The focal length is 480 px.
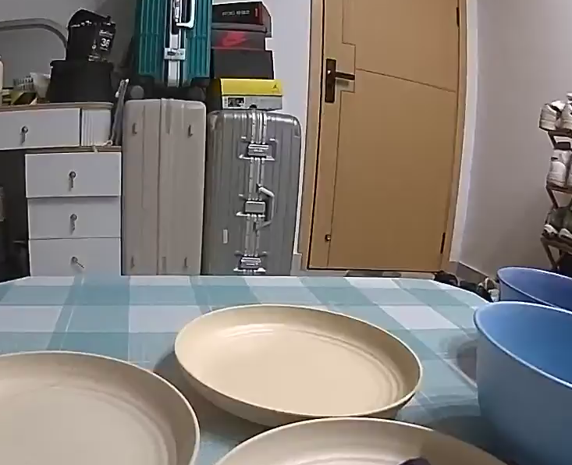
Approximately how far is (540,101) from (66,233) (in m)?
2.610

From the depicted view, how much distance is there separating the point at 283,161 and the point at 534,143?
5.156 feet

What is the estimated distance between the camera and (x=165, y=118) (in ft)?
6.181

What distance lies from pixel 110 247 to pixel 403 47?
6.769 ft

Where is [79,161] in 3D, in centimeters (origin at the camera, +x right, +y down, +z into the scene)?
(-83.0, -31.4, 182.8)

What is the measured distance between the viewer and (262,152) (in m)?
1.990

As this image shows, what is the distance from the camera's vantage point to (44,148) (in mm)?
1794

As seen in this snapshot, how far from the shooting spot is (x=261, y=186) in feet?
6.599

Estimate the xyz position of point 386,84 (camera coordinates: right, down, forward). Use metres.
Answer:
(0.621, -0.885, 2.722)

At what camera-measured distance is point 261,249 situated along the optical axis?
2059 mm

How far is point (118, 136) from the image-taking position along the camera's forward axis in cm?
189.6

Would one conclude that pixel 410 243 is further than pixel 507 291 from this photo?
Yes

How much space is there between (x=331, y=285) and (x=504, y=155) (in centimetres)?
244.4

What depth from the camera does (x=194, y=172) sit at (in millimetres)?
1943

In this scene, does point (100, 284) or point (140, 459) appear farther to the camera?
point (100, 284)

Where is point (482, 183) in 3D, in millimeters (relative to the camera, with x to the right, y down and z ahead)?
(1301, -355, 2955)

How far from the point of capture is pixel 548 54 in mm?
2331

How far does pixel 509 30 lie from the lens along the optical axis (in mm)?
2612

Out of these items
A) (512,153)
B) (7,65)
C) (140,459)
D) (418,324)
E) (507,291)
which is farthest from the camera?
(512,153)

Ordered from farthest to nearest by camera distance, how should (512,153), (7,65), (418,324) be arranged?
1. (512,153)
2. (7,65)
3. (418,324)

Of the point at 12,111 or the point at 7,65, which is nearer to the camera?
the point at 12,111

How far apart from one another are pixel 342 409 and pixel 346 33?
259.5cm

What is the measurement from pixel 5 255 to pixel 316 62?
6.302 feet
